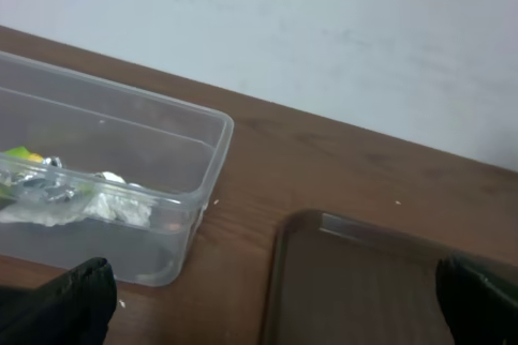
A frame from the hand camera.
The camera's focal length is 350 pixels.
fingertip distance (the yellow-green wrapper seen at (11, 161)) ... 19.2 cm
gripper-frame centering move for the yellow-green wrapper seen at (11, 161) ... left: 15.5 cm, down: 2.2 cm
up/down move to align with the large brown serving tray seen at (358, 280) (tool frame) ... down: 17.7 cm
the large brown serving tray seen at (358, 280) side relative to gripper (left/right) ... right
